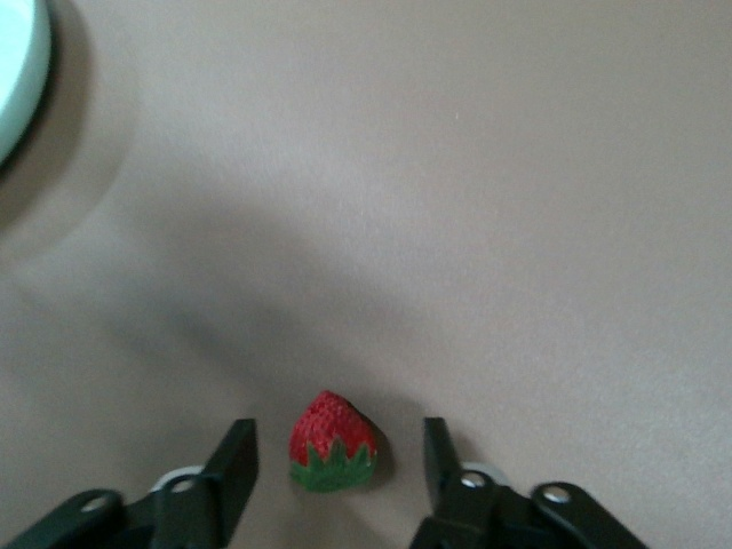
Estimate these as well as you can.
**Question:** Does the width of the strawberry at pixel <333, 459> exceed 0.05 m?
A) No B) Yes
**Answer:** A

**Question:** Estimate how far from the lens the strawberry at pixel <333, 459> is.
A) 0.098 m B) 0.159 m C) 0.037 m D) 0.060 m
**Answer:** B

